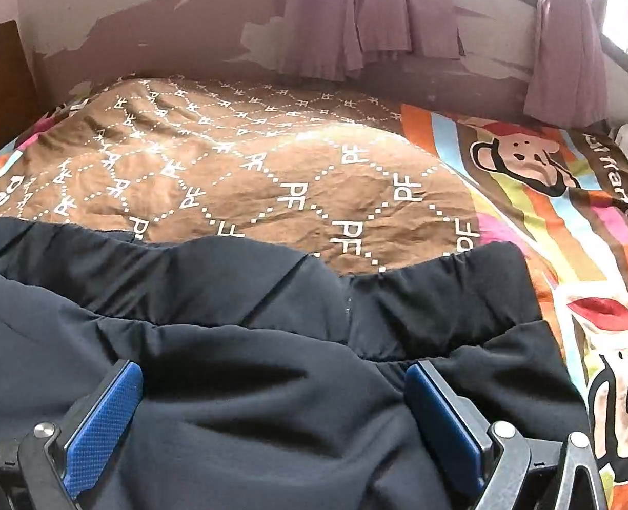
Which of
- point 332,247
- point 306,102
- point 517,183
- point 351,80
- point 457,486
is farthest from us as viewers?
point 351,80

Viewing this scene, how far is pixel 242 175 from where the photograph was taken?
31.4 centimetres

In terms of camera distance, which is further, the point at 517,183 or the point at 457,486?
the point at 517,183

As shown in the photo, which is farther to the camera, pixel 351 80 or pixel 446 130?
pixel 351 80

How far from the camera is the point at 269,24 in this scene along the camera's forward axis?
70.5 centimetres

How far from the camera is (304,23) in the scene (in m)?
0.640

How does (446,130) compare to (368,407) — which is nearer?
(368,407)

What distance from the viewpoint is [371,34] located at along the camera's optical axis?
629 mm

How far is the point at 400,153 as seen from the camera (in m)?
0.305

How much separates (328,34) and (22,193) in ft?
2.411

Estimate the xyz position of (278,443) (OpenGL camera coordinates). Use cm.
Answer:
(-1.0, -6.3, -9.1)

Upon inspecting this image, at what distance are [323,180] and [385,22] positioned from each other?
2.039 ft

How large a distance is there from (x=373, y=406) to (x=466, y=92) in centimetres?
93.7

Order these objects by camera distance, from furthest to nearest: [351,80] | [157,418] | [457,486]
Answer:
1. [351,80]
2. [157,418]
3. [457,486]

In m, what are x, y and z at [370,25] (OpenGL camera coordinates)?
(0.158, 0.563, -0.614)

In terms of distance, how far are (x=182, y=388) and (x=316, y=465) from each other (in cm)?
5.7

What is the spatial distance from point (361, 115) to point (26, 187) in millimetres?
620

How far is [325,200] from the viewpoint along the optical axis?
283 millimetres

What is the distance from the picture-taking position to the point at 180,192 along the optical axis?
317 mm

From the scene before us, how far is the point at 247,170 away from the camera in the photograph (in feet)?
1.037

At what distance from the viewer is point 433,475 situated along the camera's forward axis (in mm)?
78

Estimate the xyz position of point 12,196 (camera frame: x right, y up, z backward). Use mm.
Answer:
(-443, 97, -299)

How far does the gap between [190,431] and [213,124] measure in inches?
21.29
